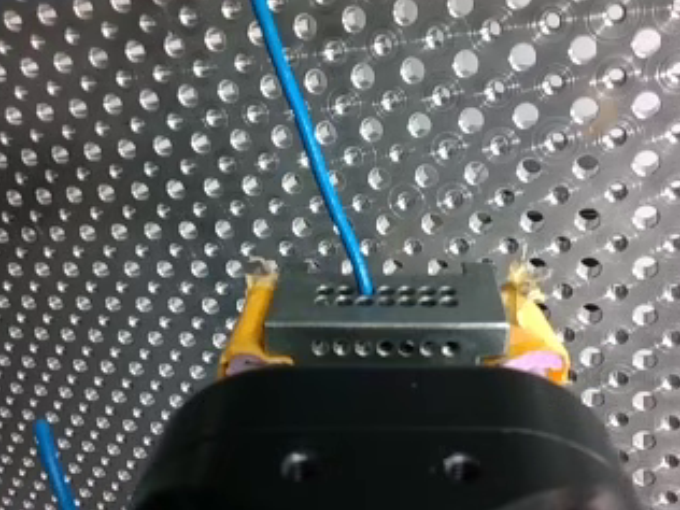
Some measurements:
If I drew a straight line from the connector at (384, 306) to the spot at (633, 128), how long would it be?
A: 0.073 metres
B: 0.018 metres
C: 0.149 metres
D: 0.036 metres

C

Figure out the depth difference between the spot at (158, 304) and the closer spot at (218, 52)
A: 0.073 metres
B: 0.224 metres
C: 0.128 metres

A

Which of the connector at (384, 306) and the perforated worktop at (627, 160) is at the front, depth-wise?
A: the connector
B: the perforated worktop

A

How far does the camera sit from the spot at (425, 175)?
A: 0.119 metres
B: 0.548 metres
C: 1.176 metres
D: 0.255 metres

D

